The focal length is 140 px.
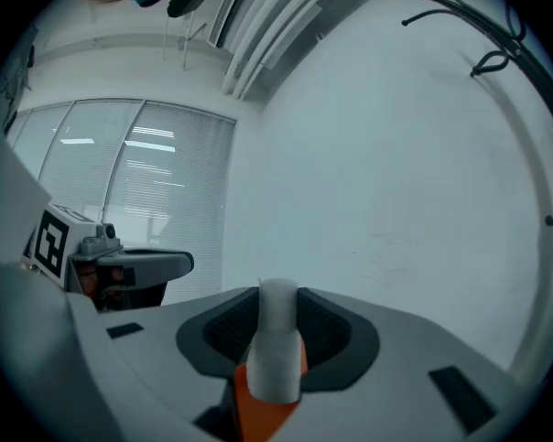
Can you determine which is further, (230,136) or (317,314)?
(230,136)

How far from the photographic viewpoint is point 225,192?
128.0 cm

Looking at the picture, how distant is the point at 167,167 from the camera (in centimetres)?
104.5

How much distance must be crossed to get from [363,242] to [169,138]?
1.749 metres

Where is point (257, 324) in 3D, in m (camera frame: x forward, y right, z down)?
(0.104, -0.017, 0.091)

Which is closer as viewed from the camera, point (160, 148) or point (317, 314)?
point (317, 314)

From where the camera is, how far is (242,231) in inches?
50.46

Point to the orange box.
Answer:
(260, 420)

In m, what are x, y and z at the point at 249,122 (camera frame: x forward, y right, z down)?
(1.445, -0.330, -1.193)

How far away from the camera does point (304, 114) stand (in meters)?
0.776

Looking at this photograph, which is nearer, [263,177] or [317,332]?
[317,332]

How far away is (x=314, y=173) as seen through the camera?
0.666 metres

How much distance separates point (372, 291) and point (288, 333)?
1.430 ft

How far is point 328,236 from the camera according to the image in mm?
566

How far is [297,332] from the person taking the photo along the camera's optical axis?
0.325 ft

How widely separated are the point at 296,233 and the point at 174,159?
1.302 metres

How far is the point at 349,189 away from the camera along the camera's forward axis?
493mm

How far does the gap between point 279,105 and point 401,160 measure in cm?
125.7
